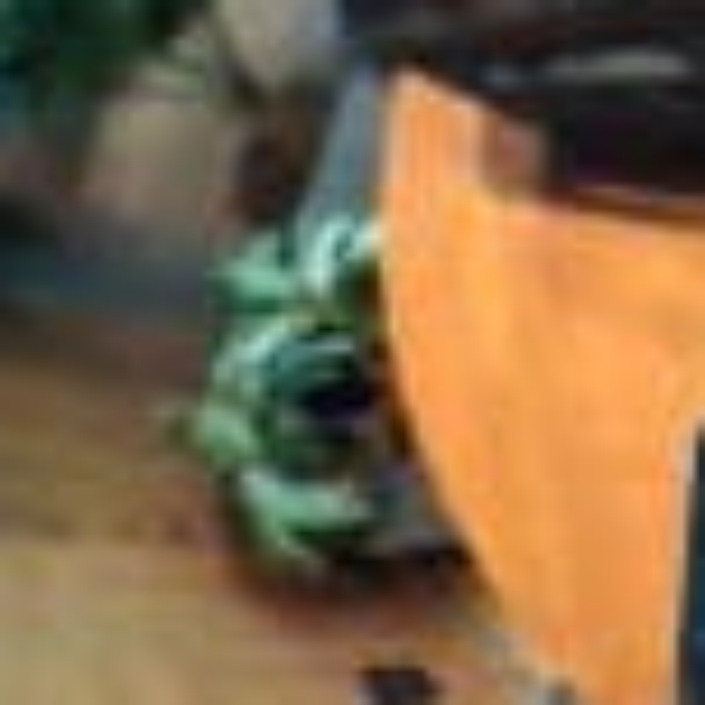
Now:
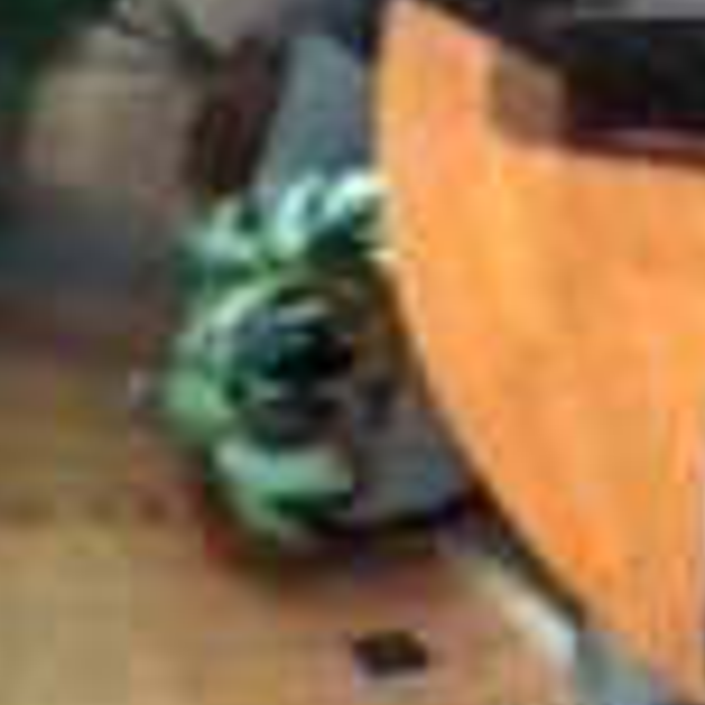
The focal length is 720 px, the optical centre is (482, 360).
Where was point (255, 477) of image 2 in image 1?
[277, 505]
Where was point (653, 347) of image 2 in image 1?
[624, 399]
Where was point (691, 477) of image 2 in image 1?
[657, 527]
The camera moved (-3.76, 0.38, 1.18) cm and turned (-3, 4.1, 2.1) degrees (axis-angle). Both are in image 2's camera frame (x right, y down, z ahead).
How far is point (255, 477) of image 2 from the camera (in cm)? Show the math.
Same point in image 1: (277, 505)
Lens distortion: too large to triangulate
Depth ≈ 103.8 cm
